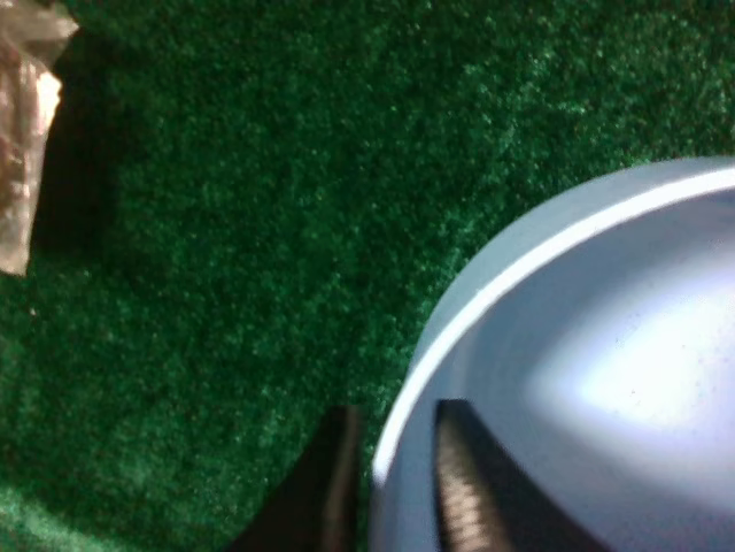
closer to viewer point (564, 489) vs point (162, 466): point (564, 489)
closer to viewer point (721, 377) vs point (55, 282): point (721, 377)
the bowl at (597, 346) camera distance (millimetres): 140
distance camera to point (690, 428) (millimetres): 142
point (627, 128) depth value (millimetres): 138
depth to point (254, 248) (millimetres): 153
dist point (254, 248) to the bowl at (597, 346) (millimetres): 75
